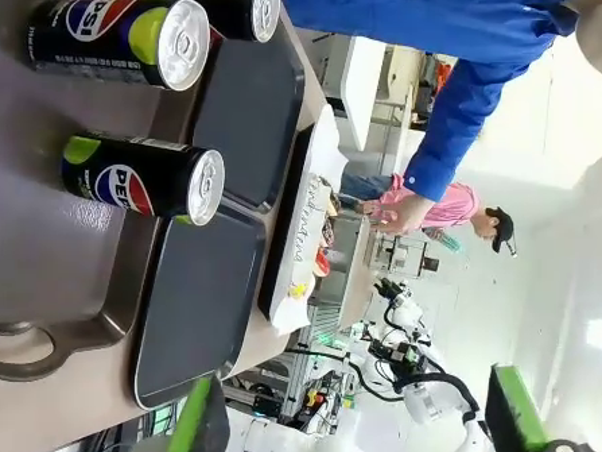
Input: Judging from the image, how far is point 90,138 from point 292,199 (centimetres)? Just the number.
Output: 58.0
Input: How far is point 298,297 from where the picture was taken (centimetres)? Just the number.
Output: 100.3
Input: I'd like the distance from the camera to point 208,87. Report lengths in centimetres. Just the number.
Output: 53.8
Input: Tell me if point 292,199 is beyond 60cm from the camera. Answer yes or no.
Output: Yes.
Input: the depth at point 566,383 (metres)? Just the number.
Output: 3.853
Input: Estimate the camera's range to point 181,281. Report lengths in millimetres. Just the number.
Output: 574
